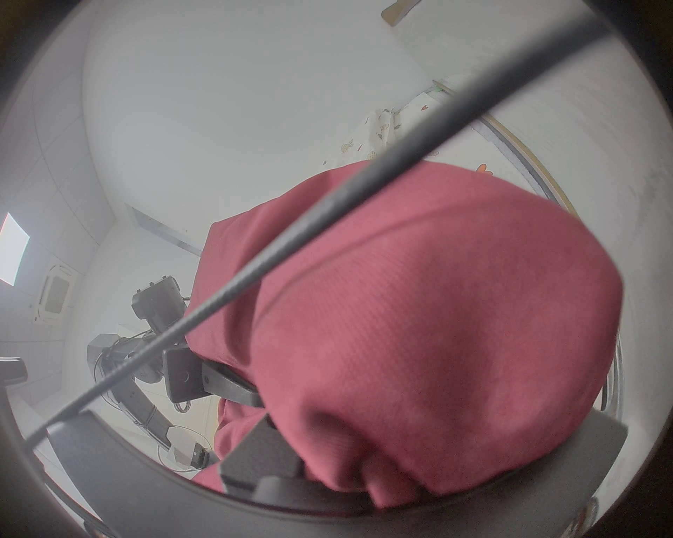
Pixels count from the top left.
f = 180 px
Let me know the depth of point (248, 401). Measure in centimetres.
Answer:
around 10.2cm
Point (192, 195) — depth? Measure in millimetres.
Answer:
around 1343mm
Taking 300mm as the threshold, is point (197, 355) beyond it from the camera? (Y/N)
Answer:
N
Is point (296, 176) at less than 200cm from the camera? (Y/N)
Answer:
Y
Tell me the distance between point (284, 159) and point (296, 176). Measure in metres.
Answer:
around 0.139m
